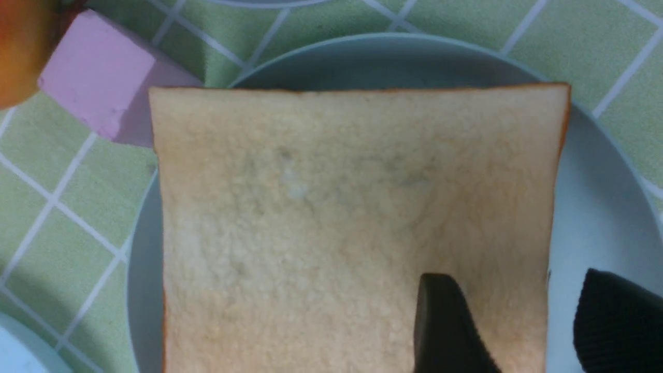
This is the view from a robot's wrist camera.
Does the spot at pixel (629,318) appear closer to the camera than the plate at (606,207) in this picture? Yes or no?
Yes

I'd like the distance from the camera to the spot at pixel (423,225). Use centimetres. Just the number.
13.1

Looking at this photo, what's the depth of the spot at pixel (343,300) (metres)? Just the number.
0.134

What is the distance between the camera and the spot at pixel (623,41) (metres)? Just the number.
0.165

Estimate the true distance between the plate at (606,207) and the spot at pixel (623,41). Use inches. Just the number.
2.4

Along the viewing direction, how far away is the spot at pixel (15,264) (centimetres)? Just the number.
21.1

